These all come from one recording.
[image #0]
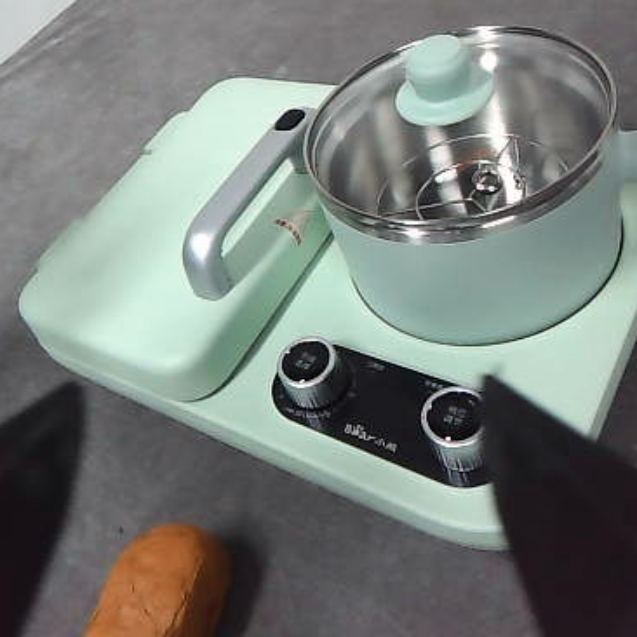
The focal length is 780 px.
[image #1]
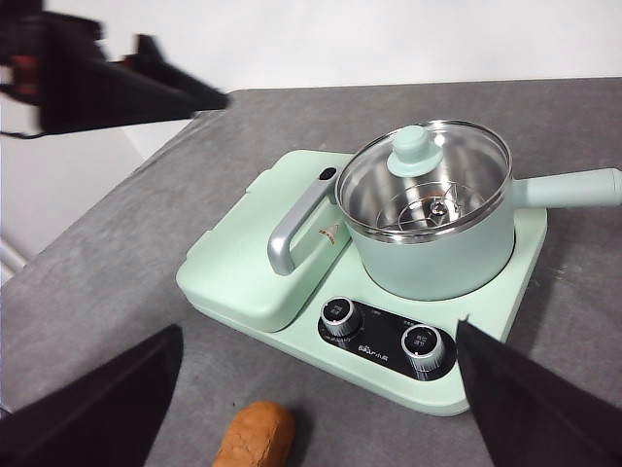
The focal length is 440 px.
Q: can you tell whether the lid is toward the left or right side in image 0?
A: Right
